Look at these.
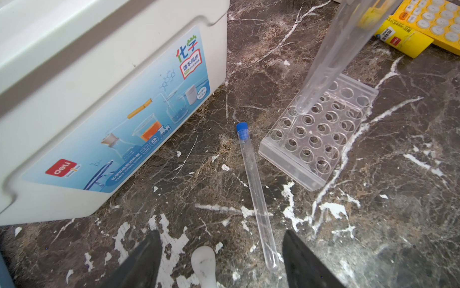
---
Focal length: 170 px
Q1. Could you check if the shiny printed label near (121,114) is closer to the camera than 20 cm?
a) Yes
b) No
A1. a) Yes

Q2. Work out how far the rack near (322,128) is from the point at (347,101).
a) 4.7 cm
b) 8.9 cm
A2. a) 4.7 cm

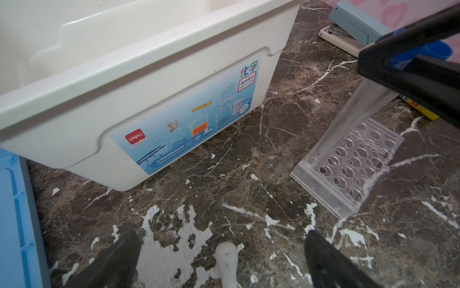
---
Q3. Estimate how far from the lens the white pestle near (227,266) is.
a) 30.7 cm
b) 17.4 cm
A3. b) 17.4 cm

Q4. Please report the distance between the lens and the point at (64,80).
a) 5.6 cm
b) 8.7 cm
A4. b) 8.7 cm

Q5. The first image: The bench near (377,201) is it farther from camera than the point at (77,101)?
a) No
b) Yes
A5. b) Yes

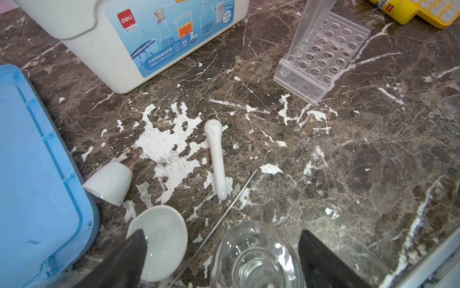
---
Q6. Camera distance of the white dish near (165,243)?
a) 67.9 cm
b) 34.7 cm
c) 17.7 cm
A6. c) 17.7 cm

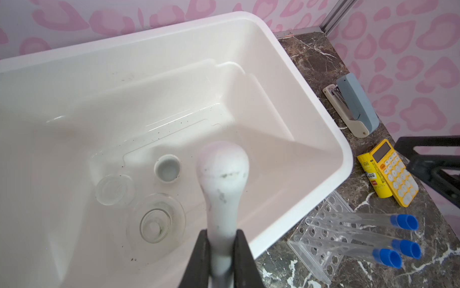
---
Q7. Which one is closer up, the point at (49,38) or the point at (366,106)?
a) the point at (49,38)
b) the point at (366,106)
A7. a) the point at (49,38)

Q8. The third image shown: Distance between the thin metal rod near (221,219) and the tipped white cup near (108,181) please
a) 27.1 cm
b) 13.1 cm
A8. b) 13.1 cm

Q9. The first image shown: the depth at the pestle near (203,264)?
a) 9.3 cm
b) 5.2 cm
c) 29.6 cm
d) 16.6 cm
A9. d) 16.6 cm

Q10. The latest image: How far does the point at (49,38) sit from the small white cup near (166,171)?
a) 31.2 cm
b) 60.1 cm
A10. a) 31.2 cm

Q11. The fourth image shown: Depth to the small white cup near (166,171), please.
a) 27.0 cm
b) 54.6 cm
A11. a) 27.0 cm

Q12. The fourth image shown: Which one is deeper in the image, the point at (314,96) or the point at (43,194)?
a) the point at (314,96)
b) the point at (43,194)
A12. a) the point at (314,96)

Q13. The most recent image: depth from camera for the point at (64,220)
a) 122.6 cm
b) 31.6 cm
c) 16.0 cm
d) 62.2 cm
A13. c) 16.0 cm

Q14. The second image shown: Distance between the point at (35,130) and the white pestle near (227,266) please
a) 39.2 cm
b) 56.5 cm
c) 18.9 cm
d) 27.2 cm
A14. c) 18.9 cm

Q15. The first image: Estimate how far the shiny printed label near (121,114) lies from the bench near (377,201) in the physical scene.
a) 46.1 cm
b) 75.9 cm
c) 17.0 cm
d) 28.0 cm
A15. d) 28.0 cm

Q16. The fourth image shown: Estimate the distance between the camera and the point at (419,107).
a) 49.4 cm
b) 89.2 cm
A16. a) 49.4 cm

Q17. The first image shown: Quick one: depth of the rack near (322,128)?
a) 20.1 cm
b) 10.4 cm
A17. a) 20.1 cm

